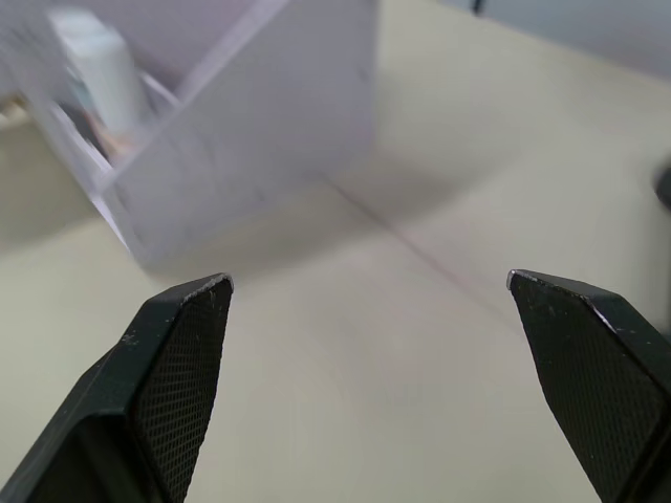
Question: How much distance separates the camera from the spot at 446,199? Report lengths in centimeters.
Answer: 29.9 centimeters

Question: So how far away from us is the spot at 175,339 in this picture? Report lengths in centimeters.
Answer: 6.7 centimeters

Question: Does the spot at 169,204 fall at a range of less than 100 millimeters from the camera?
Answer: no

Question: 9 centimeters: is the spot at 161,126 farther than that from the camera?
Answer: yes

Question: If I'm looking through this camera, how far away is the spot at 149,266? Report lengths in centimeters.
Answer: 25.2 centimeters

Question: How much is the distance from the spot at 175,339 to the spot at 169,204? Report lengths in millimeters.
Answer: 187 millimeters

